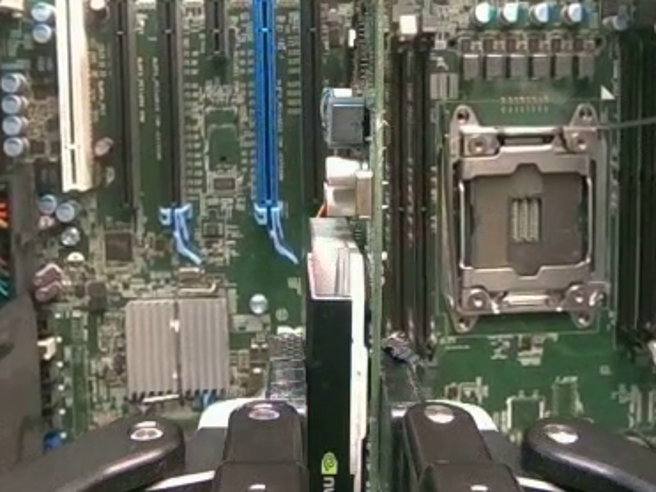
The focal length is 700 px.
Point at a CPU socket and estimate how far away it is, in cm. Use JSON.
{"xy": [517, 204], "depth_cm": 31.5}
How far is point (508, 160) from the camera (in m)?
0.308
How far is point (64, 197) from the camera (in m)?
0.303
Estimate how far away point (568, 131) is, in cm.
31.0
